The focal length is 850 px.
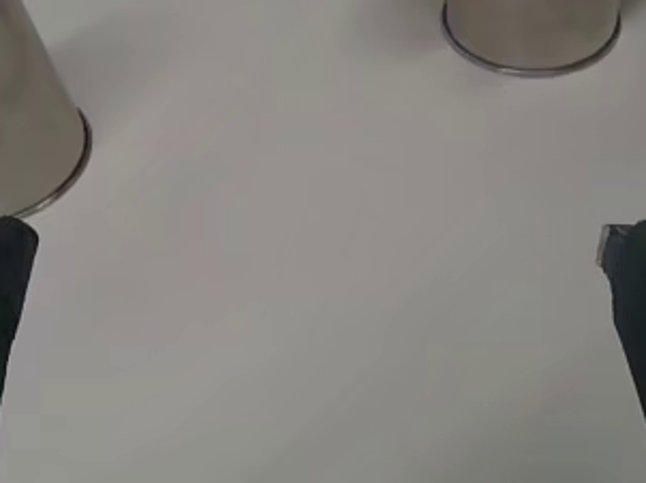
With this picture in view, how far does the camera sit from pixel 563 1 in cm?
26.1

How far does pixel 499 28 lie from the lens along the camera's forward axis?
0.273m

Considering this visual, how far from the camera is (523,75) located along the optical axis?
11.08 inches

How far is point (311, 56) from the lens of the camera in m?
0.297

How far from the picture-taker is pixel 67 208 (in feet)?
0.877

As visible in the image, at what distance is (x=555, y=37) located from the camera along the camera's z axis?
27.1 centimetres

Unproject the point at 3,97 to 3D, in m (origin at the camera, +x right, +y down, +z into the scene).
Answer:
(-0.093, -0.042, 0.237)

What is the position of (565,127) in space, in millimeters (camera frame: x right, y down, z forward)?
(75, -36, 267)

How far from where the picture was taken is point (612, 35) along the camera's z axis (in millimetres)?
287

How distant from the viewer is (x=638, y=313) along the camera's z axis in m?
0.097

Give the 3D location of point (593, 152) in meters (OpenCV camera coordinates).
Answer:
(0.081, -0.027, 0.260)

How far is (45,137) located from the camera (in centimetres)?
25.7
